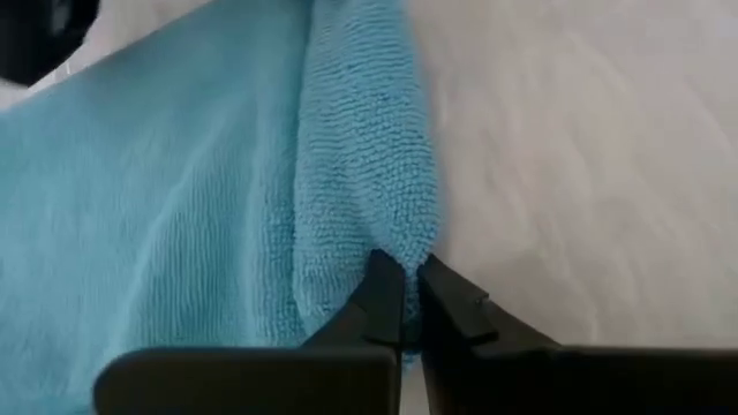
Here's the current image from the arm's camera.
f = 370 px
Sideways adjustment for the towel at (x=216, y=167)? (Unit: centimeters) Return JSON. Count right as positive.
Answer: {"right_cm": -6.5}
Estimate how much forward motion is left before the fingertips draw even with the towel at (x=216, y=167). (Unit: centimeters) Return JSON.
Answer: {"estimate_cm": 3.1}
